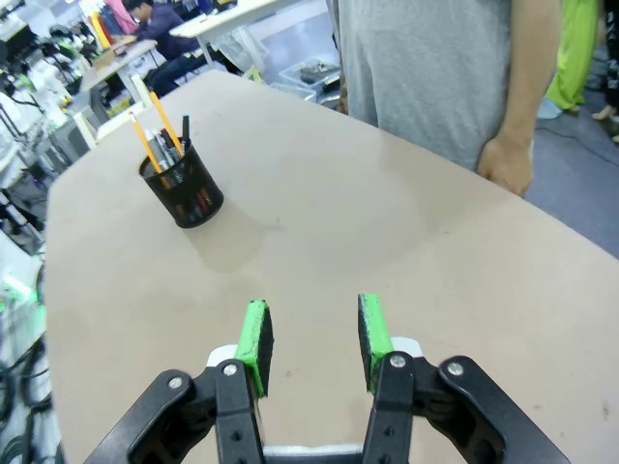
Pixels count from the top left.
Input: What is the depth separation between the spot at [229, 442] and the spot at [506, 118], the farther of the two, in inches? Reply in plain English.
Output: Measured from the camera, the spot at [506, 118] sits behind the spot at [229, 442] by 13.7 inches.
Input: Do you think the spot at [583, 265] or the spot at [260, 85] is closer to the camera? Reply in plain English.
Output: For the spot at [583, 265] versus the spot at [260, 85], closer to the camera is the spot at [583, 265].
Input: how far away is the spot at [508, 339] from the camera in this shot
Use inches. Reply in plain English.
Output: The range from the camera to the spot at [508, 339] is 10.0 inches.
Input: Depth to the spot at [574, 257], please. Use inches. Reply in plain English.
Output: The distance between the lens and the spot at [574, 257] is 10.8 inches.
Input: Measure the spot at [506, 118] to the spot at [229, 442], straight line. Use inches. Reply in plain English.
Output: The spot at [506, 118] and the spot at [229, 442] sit about 20.1 inches from each other.
